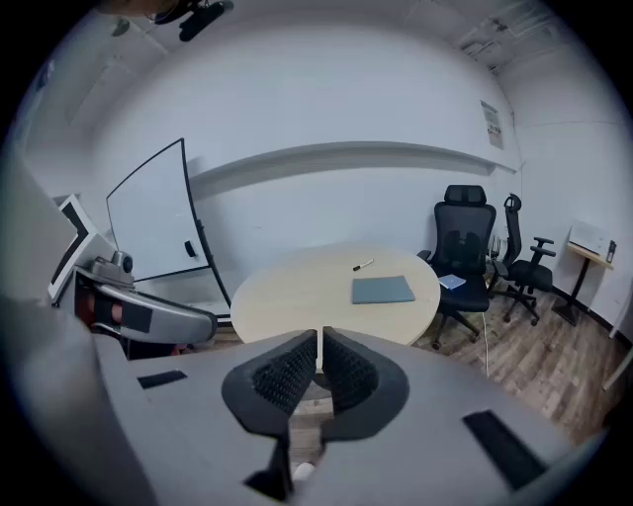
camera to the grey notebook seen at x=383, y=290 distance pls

563 mm

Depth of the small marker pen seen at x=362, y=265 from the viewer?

803 mm

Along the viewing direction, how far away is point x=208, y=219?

1134 mm

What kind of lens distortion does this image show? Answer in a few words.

Strong fisheye distortion, with dark corners.

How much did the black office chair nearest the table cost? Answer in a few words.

Can't tell from the photo.

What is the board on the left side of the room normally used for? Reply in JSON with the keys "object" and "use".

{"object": "whiteboard", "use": "writing and drawing with dry-erase markers"}

